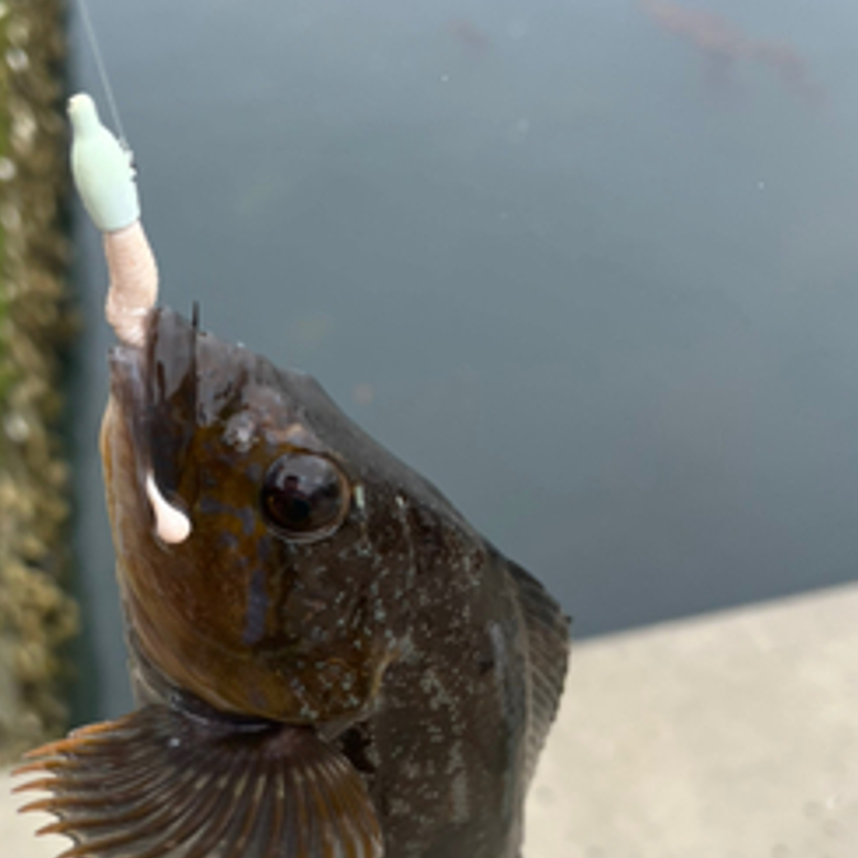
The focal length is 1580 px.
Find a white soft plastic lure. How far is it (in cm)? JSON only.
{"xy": [124, 257], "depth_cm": 14.4}
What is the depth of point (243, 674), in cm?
18.3
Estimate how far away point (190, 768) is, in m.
0.182
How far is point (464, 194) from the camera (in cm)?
20.8
